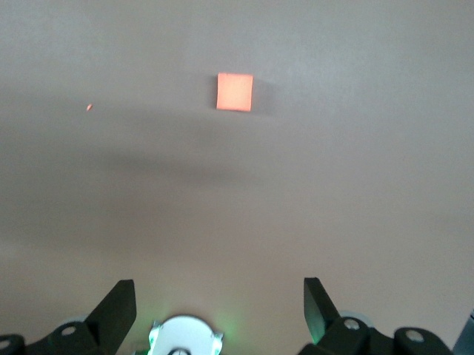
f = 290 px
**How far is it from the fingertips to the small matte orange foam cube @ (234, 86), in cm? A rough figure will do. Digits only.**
44

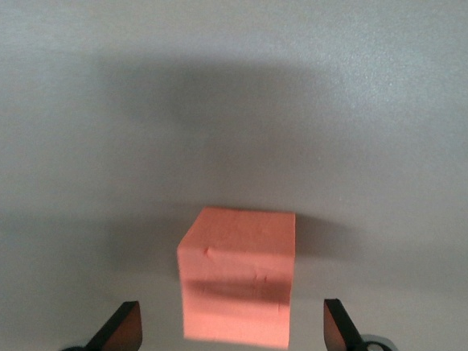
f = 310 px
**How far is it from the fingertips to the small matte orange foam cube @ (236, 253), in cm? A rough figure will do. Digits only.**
3

